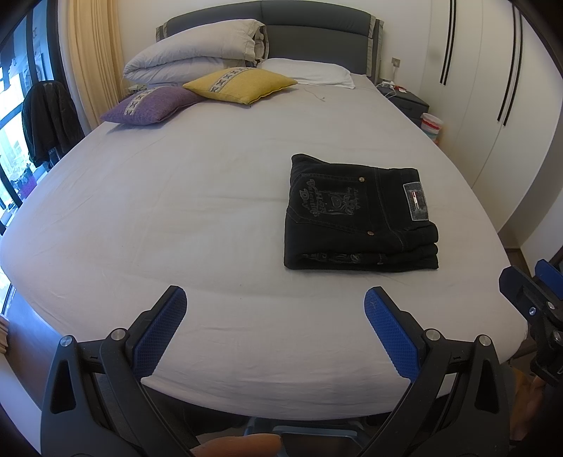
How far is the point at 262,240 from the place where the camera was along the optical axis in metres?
0.356

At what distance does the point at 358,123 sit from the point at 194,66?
4.036 feet

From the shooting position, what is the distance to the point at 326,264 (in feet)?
1.003

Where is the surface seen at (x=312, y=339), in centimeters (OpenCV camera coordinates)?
(4.4, 14.0, 25.1)

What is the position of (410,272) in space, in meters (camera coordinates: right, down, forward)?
(0.221, 0.072, 0.308)

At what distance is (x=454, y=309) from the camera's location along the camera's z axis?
255 mm

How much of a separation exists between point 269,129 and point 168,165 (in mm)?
332

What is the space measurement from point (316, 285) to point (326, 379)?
0.442ft

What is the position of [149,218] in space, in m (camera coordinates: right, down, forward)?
(-0.260, -0.022, 0.389)

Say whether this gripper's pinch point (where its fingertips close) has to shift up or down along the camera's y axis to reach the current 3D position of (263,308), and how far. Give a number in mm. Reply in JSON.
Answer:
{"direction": "down", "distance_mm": 71}

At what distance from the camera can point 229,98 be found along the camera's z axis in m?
0.812

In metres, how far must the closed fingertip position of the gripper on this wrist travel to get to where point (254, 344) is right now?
0.162

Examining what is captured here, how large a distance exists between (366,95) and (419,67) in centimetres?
131.8

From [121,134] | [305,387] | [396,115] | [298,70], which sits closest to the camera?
[305,387]

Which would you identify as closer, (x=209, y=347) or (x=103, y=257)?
(x=209, y=347)

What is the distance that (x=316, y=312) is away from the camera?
275 millimetres

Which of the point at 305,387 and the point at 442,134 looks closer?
the point at 305,387

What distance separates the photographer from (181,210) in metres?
0.404

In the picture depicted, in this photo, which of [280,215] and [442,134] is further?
[442,134]

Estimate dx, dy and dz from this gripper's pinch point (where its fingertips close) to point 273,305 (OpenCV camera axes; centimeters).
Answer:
(-0.5, 6.8, 15.2)

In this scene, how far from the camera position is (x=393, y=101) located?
147.9 cm

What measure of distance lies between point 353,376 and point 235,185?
1.346ft

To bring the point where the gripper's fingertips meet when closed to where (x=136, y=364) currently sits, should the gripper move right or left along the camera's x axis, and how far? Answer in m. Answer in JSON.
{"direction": "left", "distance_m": 0.053}

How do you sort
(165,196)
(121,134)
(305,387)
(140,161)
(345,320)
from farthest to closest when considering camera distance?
(121,134), (140,161), (165,196), (345,320), (305,387)

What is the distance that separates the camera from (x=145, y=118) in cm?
69.8

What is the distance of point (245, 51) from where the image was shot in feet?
3.703

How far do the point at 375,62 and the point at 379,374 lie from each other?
7.532 ft
